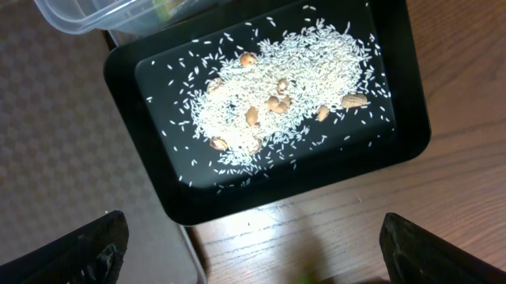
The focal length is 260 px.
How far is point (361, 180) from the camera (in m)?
0.296
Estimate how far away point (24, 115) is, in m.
0.283
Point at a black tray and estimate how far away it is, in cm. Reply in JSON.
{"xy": [343, 158], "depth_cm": 28.5}
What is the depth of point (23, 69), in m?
0.271
